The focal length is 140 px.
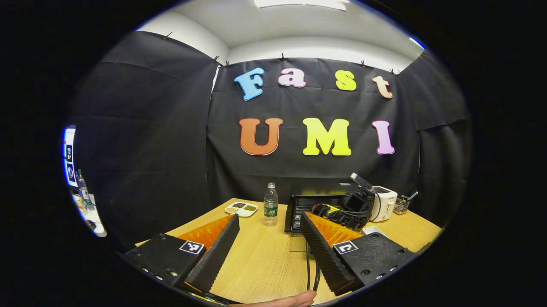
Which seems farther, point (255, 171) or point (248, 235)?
point (255, 171)

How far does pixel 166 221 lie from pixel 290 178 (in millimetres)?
878

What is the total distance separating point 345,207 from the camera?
35.5 centimetres

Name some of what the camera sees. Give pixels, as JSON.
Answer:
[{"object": "table", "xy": [265, 273]}, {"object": "oven", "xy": [303, 206]}]

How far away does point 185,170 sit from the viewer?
738 millimetres

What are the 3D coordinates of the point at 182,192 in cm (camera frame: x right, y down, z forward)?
(-56.2, 25.7, 70.1)

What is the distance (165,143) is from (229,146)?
44.9 cm

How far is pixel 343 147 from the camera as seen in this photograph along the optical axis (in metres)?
0.837

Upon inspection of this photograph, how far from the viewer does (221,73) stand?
95.2 cm

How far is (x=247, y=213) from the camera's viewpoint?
1.907 ft

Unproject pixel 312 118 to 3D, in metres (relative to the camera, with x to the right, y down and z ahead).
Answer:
(0.282, -0.293, 0.877)

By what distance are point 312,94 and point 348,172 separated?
2.235 feet

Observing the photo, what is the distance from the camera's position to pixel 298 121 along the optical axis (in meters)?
0.891

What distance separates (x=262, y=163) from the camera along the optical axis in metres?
0.899

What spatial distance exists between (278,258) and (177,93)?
1063mm

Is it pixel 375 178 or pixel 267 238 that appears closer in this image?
pixel 267 238

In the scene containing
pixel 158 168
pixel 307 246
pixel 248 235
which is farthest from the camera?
pixel 158 168

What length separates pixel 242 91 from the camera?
0.943 metres
